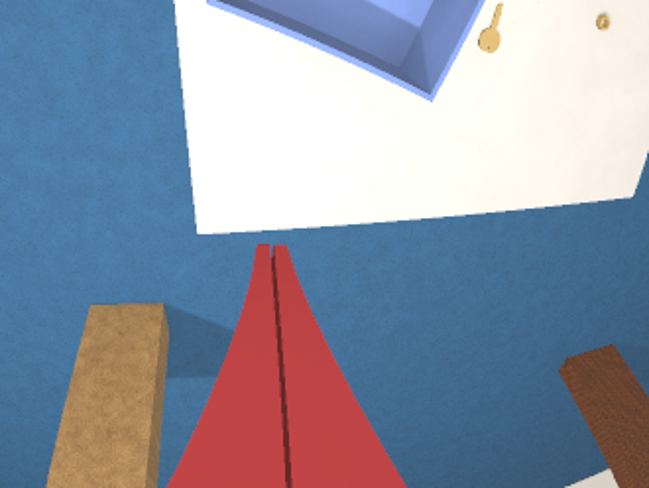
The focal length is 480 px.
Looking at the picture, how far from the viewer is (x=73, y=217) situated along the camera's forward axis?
133.8 cm

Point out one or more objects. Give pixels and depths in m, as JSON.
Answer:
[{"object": "key", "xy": [490, 34], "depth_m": 0.433}]

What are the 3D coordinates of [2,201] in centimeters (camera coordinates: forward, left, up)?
(125.0, 99.4, 11.2)

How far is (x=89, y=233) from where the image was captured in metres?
1.384

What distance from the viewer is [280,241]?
1541mm

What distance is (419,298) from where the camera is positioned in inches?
72.47

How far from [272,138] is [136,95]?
0.875 metres

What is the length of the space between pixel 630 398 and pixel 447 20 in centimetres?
261.1

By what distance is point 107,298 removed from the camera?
1.558m

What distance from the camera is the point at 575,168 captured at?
56.5cm

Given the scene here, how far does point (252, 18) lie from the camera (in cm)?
31.3

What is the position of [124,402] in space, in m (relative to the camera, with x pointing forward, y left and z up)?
(1.266, 0.558, -0.478)

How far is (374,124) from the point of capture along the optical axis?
1.549ft
